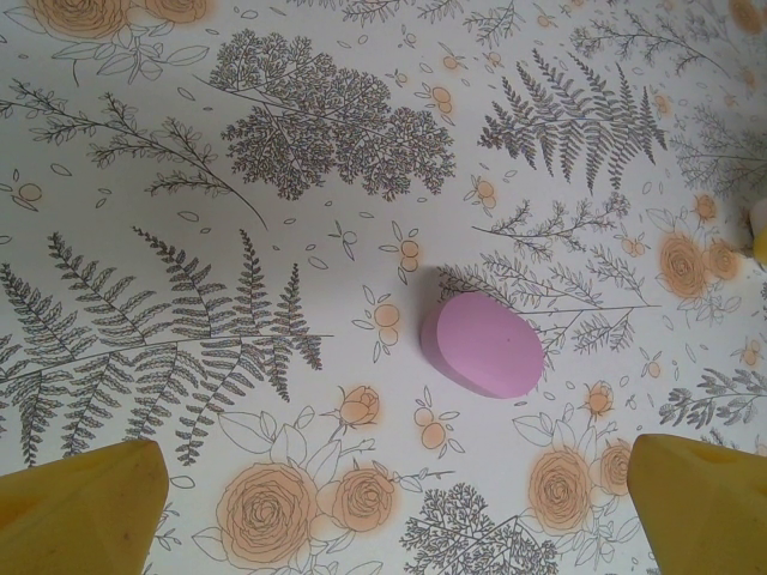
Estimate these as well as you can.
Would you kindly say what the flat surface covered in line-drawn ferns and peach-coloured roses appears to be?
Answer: It appears to be a sheet or covering with a printed botanical pattern.
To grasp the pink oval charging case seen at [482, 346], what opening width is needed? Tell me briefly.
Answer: The estimated width of the pink oval charging case seen at [482, 346] is 3.9 centimetres.
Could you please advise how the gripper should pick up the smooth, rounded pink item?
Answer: Grip gently by opposite sides
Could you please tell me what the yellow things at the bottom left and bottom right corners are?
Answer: The gripper's fingers
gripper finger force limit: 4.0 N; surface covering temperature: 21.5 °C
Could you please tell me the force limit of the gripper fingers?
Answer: The force limit of the gripper fingers is 4.0 N.
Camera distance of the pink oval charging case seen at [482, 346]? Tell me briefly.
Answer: The pink oval charging case seen at [482, 346] appears at a camera distance of 21.3 centimetres.
